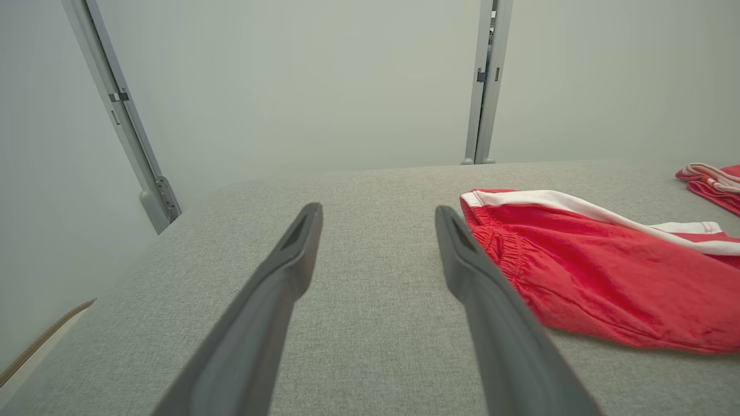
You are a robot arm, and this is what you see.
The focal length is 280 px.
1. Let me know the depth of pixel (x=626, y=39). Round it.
73 centimetres
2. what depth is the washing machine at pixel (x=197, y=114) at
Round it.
I can't answer that: there isn't a washing machine in the photo.
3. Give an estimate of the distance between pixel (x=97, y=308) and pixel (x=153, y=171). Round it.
73 centimetres
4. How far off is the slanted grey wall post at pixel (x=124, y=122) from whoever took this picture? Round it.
77 centimetres
